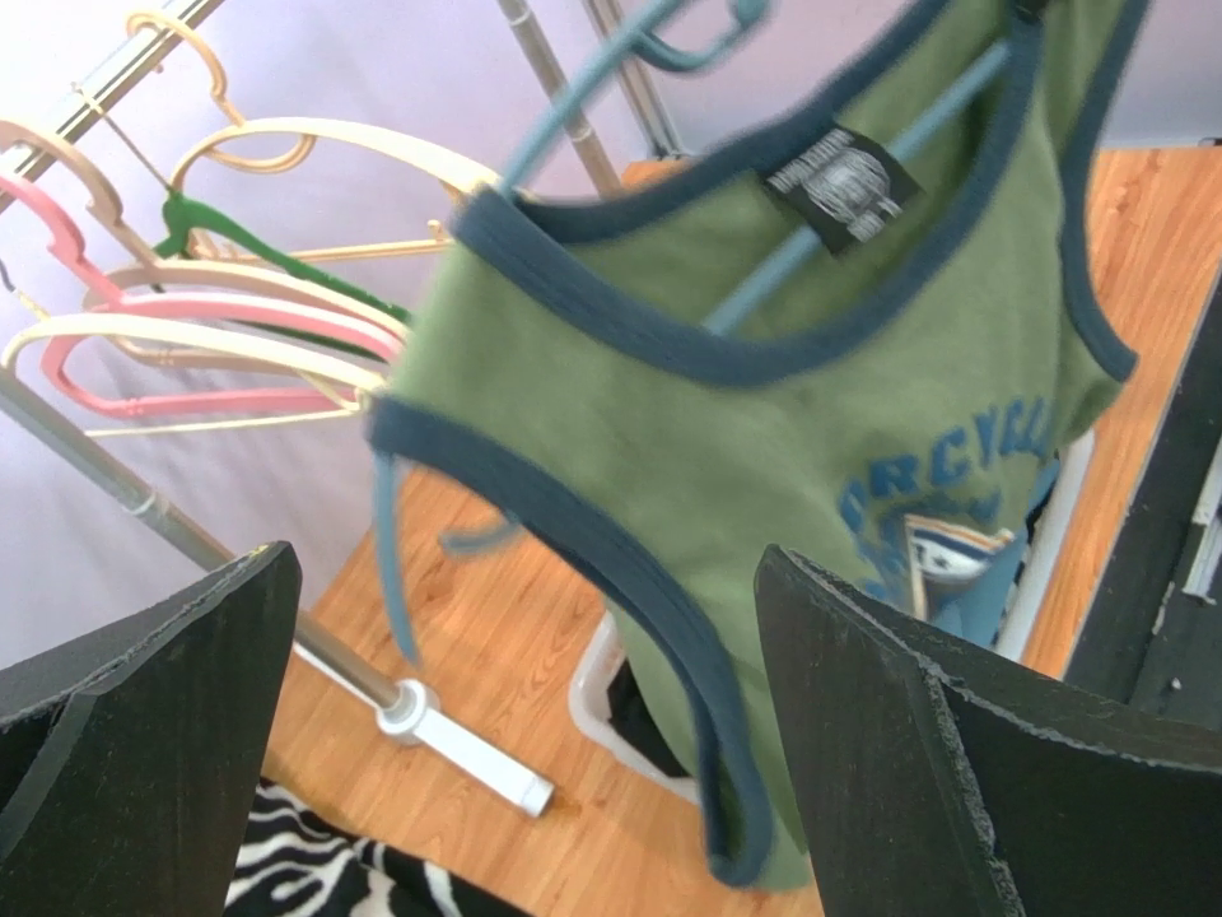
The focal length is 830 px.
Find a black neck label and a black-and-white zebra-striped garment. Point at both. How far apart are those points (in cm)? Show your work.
Black neck label: at (844, 182), depth ≈ 27.2 cm
Black-and-white zebra-striped garment: at (318, 870), depth ≈ 62.7 cm
Difference across the image ≈ 48.2 cm
Depth difference = 62.7 − 27.2 = 35.5 cm
Straight-line distance = √(difference across the image² + depth difference²) = √(48.2² + 35.5²) = 59.9 cm
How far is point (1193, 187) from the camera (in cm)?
72.2
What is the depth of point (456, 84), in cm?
94.4
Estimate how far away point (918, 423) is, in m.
0.307
